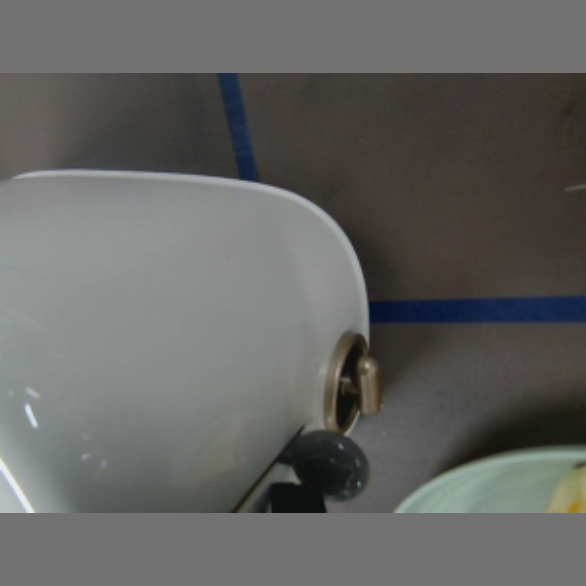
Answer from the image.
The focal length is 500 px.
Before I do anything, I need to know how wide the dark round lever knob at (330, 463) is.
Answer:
2.6 centimetres
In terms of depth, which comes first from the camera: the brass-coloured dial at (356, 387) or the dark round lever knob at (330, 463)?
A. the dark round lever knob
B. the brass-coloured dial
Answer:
A.
